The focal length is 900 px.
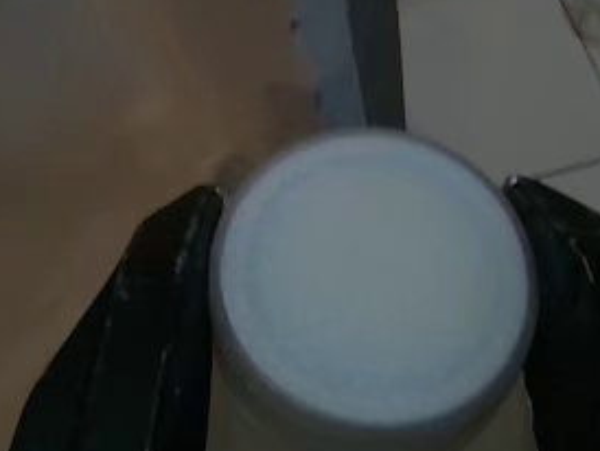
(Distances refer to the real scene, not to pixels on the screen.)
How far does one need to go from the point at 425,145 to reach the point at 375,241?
0.027 metres

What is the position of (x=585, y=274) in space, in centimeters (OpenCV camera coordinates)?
(2.7, 0.5, 8.5)

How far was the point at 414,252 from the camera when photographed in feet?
0.295

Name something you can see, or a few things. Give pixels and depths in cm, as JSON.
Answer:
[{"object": "white-capped bottle", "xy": [375, 292], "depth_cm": 8.7}]

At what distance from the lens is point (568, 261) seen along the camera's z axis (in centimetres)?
8.9

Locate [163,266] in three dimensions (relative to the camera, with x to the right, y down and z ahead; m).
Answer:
(-0.013, 0.004, 0.085)

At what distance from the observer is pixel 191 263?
0.087m

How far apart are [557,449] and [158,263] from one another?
4.3 centimetres

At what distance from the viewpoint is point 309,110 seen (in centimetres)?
15.1

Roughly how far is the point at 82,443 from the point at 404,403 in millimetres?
28

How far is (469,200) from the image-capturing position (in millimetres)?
93

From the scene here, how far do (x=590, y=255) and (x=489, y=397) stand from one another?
1.7 cm

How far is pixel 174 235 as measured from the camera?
3.53 inches

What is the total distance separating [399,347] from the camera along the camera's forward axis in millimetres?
85

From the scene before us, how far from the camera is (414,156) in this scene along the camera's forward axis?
0.106 metres
